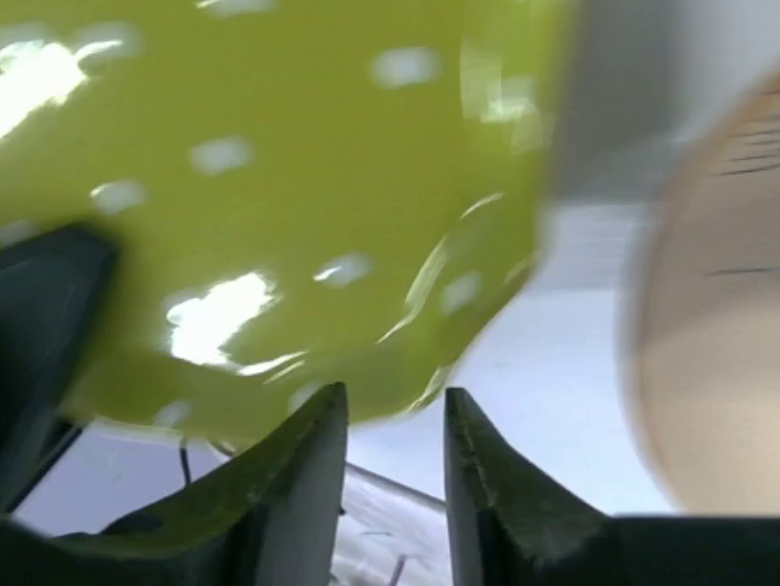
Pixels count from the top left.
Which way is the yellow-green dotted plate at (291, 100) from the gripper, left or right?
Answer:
The answer is left.
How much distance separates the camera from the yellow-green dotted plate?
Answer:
Depth: 136 mm.
